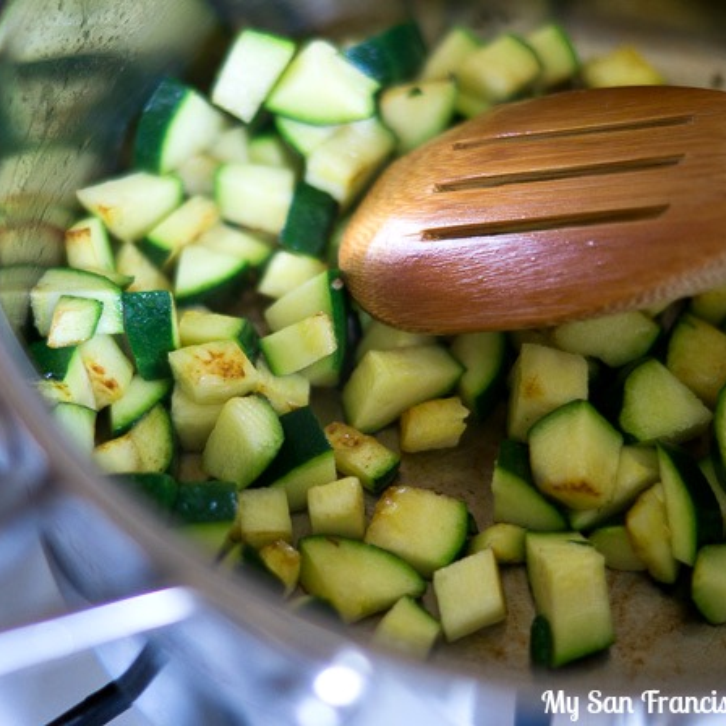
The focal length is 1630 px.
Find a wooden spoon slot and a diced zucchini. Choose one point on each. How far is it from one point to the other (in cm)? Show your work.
Wooden spoon slot: at (558, 174), depth ≈ 29.6 cm
Diced zucchini: at (567, 600), depth ≈ 28.2 cm
Difference across the image ≈ 7.5 cm
Depth difference = 29.6 - 28.2 = 1.4 cm
Distance = √(difference across the image² + depth difference²) = √(7.5² + 1.4²) = 7.6 cm
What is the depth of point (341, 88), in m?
0.34
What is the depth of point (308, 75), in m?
0.34
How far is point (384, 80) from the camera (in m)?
0.36
